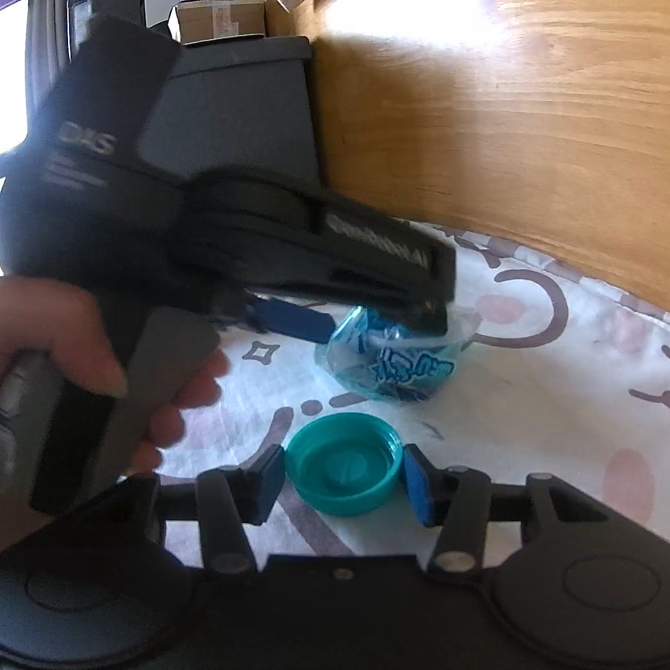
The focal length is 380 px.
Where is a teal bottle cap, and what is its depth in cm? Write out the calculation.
Position in the image: (344, 464)
Edges: (344, 412), (344, 517)
Size in the image = 517 − 412 = 105 px
True size ≈ 4.0 cm
Depth = focal length × true size ÷ size in the image = 380 × 4.0 ÷ 105 = 14.5 cm
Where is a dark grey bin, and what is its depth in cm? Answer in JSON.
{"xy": [235, 109], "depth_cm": 50.9}
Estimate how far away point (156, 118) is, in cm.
46.0
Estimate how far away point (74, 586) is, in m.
0.041
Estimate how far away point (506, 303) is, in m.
0.276
